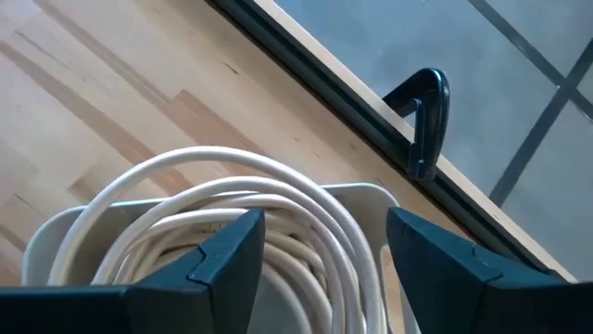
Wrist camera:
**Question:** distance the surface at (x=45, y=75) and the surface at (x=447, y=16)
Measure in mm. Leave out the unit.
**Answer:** 1506

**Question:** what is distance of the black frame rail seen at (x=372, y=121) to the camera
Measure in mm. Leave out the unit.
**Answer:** 259

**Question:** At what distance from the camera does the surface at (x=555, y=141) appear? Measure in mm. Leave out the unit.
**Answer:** 1373

